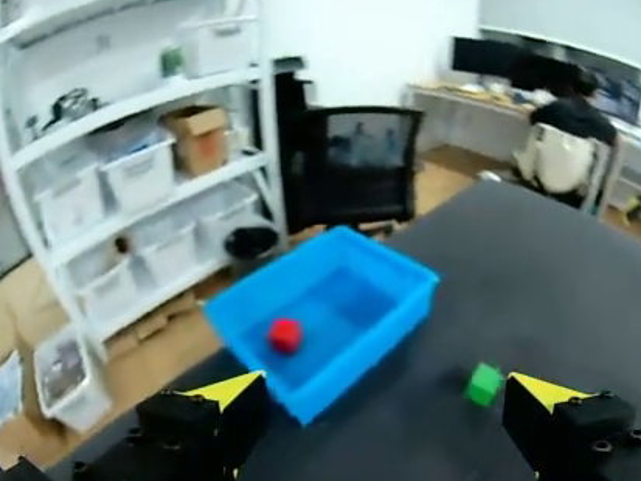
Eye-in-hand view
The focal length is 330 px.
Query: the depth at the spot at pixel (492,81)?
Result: 255.3 centimeters
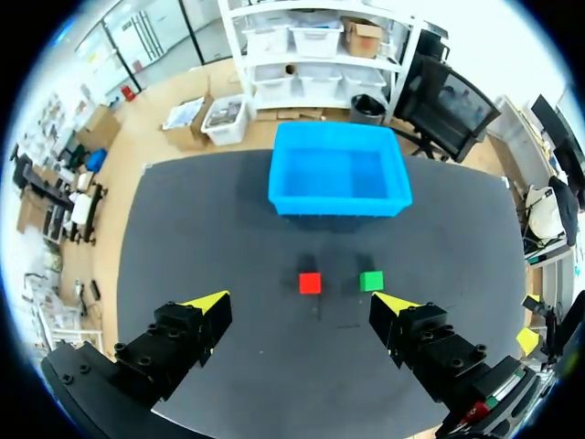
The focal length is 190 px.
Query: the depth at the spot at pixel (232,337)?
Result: 27.5 centimeters
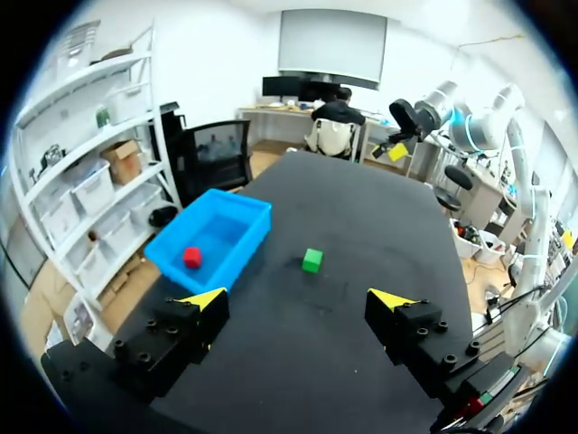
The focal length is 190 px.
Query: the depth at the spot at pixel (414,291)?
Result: 32.2 centimeters
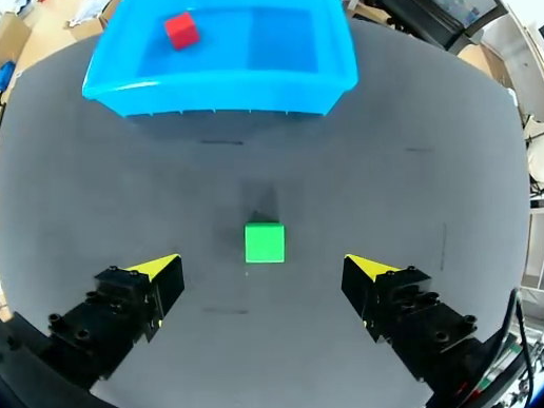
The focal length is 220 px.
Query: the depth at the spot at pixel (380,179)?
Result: 20.0 centimeters
